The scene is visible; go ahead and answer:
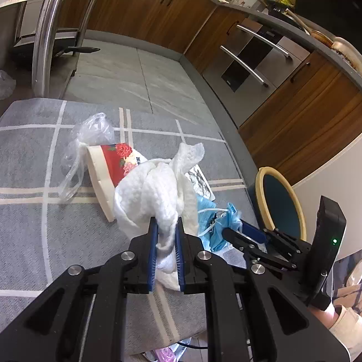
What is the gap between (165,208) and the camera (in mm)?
112

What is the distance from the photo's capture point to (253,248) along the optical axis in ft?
0.588

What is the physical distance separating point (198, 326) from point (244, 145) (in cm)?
81.6

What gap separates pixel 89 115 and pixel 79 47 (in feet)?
1.478

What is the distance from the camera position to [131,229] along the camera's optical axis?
0.392 feet

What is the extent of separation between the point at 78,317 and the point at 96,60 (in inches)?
46.43

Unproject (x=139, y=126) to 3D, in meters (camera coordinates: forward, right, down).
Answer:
(0.308, -0.078, -0.103)

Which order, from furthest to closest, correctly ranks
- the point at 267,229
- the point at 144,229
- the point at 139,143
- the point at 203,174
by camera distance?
the point at 203,174 → the point at 139,143 → the point at 267,229 → the point at 144,229

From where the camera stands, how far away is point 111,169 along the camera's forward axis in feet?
0.631

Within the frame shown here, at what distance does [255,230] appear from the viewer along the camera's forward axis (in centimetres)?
21.9

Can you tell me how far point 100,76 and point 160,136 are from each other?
2.332 ft

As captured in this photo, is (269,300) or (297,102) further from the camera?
(297,102)

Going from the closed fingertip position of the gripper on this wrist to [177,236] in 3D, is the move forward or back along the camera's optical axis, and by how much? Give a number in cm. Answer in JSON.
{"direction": "back", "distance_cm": 3.2}

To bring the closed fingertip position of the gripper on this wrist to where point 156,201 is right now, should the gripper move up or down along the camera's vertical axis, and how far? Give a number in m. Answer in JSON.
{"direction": "up", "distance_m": 0.022}

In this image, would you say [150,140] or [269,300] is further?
[150,140]

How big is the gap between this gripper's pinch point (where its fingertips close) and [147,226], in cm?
1.7

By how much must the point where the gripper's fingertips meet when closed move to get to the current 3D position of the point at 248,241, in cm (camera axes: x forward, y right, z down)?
(6.3, 9.7, 3.8)

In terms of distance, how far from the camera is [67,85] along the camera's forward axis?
0.559 meters

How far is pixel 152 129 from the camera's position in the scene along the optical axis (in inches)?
12.68

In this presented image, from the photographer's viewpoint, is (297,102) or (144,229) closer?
(144,229)

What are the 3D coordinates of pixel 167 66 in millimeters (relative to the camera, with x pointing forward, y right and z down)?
(1178, -93, -935)

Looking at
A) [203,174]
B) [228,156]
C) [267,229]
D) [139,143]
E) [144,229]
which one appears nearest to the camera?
[144,229]

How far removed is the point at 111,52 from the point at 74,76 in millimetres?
543

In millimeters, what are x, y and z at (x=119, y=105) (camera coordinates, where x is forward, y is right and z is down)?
(660, -259, -333)

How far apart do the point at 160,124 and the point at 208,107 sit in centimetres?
85.2

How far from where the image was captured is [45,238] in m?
0.139

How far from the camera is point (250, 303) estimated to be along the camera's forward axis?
5.6 cm
